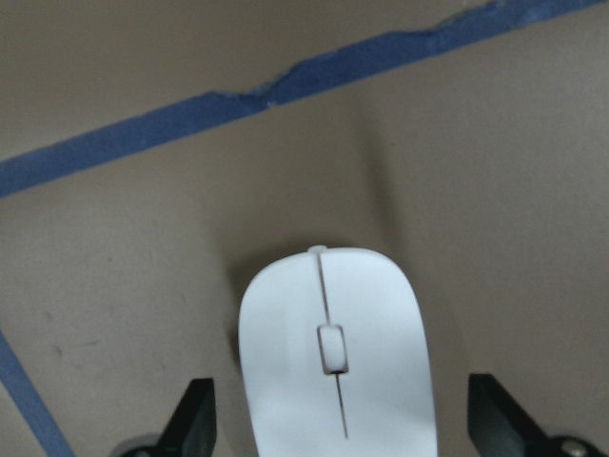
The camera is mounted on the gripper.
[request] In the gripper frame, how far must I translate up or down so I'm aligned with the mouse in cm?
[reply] up by 2.3 cm
